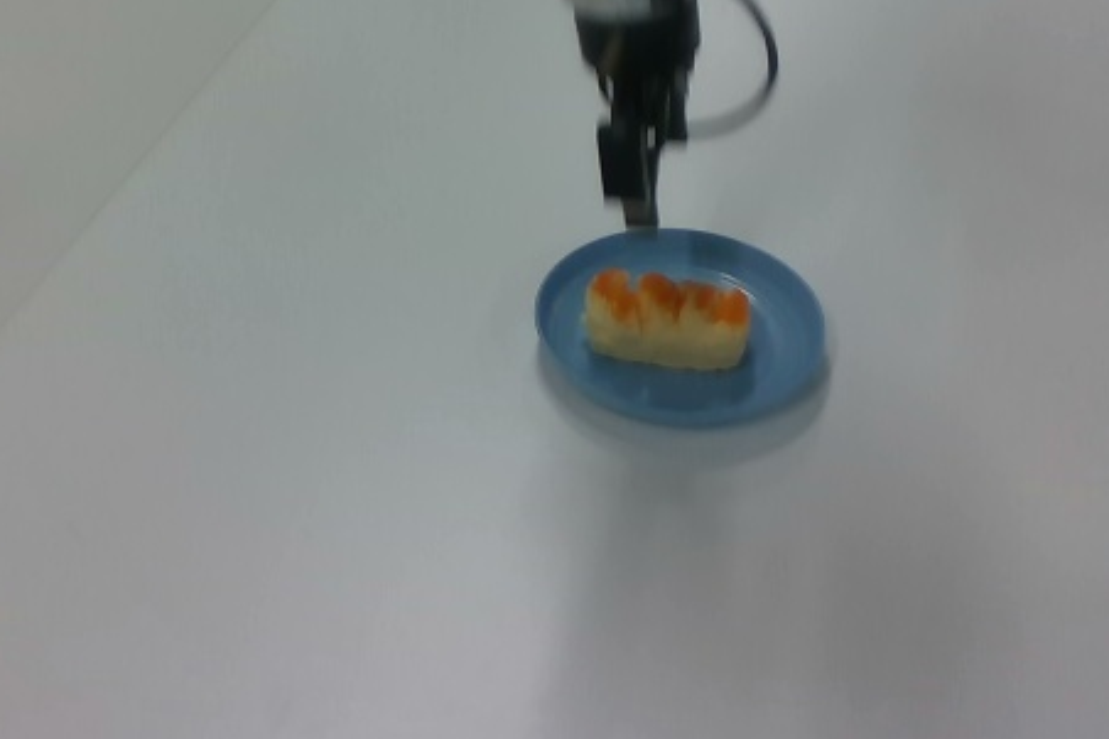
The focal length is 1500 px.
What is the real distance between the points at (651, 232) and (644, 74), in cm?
11.7
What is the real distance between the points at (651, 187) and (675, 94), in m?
0.082
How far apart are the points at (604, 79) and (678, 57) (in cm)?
4.6
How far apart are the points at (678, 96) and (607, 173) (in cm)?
10.9
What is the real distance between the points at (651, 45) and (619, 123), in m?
0.052
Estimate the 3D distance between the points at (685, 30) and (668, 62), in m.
0.021
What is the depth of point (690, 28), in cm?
89.7
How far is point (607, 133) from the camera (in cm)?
90.4
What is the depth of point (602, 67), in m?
0.912
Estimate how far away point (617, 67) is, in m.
0.904
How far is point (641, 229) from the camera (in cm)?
95.8
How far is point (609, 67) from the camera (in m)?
0.907
